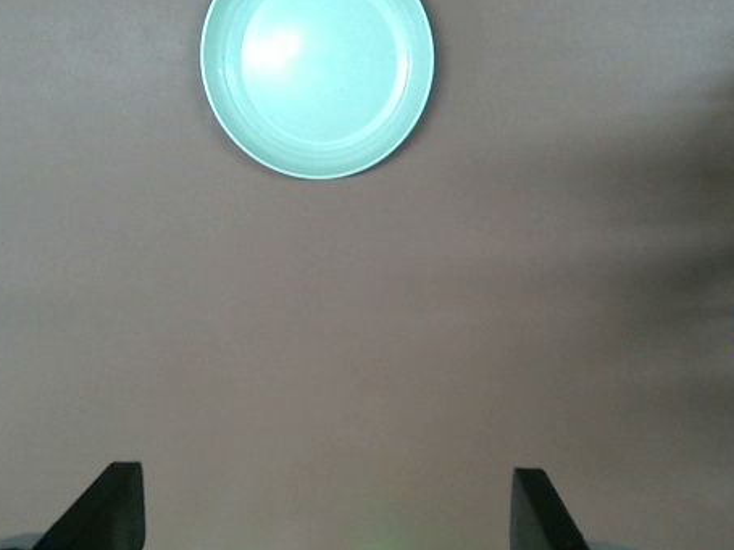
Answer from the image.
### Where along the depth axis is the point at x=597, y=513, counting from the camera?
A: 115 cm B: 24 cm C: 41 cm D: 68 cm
D

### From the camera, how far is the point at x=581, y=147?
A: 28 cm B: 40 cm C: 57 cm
C

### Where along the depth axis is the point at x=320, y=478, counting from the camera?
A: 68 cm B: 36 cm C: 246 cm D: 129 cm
A

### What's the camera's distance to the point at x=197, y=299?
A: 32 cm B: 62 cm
B

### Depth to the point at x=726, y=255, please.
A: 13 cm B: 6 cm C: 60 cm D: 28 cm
C

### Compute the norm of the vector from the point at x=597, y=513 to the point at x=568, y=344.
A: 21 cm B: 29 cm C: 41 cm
A

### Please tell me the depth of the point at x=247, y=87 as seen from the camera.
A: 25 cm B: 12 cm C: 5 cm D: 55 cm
D

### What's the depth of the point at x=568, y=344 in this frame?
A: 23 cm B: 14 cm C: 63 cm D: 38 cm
C

